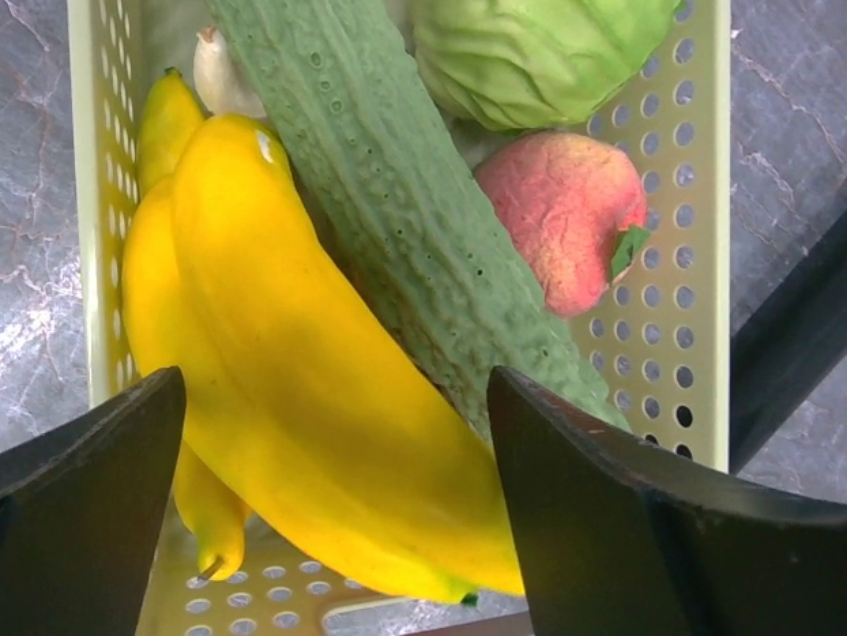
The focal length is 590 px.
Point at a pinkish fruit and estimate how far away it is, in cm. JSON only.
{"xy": [560, 183], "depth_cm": 19.9}
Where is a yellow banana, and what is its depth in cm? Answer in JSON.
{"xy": [356, 459], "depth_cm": 13.0}
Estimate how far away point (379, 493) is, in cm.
13.1
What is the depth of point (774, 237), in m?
0.312
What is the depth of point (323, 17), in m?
0.152
